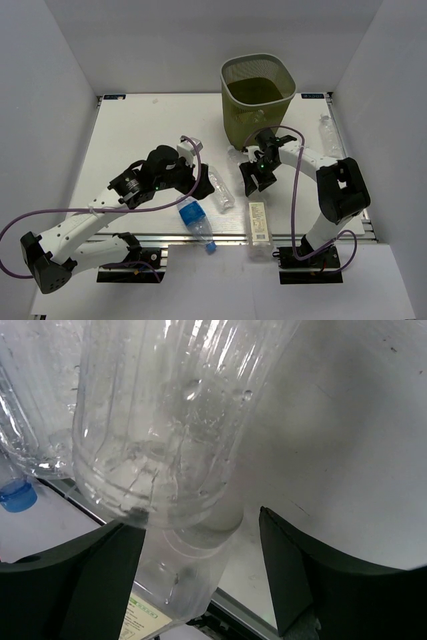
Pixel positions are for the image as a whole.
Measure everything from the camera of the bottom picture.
| the surface at column 305, row 349 observed depth | 11.1 centimeters. |
| nearest pick (the surface at column 24, row 544, the surface at column 40, row 611) | The surface at column 40, row 611. |
| sensor-to-surface at column 22, row 493 distance | 27.4 centimeters. |
| the surface at column 78, row 590 camera depth | 7.5 centimeters. |
